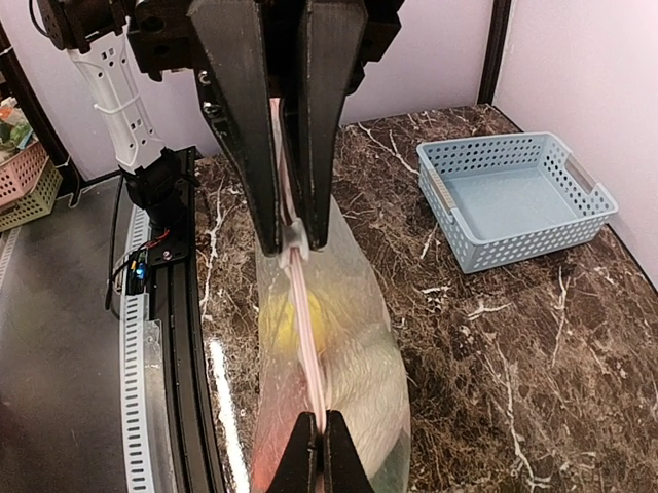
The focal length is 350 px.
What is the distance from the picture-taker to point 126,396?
1.265 feet

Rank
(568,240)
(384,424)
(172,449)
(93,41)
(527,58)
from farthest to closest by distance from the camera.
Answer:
1. (527,58)
2. (568,240)
3. (172,449)
4. (93,41)
5. (384,424)

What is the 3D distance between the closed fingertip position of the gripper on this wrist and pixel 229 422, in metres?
0.330

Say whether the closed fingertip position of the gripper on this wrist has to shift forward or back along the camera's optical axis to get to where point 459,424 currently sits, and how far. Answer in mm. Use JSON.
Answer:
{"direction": "forward", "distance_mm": 251}

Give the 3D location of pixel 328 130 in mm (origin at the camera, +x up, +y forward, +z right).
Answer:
(34, 98, 3)

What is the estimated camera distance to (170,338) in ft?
1.445

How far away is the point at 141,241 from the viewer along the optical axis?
0.548 m

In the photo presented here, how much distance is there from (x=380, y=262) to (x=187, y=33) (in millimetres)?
427

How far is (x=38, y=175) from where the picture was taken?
0.579m

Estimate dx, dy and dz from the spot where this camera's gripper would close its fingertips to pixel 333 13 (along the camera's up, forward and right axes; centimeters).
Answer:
(12.1, -0.5, 0.4)

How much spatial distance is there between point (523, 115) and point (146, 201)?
30.94 inches

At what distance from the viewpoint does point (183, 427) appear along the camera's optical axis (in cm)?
36.4

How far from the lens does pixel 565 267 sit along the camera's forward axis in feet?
1.490

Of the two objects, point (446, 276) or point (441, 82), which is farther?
point (441, 82)

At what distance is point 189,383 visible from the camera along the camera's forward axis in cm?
39.8

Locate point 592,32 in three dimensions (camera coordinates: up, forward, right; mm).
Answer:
(383, 412, 487)

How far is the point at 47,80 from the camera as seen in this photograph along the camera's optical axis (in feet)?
1.610

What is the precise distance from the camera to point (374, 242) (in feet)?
1.684

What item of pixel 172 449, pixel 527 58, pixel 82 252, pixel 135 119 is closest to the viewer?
pixel 172 449

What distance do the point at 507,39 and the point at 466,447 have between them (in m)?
0.817

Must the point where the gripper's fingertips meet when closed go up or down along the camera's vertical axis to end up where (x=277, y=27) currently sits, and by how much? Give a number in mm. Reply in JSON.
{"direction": "up", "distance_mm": 125}

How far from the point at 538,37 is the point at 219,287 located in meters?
0.779

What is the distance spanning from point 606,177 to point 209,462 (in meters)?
0.774

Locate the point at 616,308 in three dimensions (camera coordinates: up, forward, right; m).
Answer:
(-0.094, 0.399, 0.453)

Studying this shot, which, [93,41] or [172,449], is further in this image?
[172,449]

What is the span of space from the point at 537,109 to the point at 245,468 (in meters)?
0.835
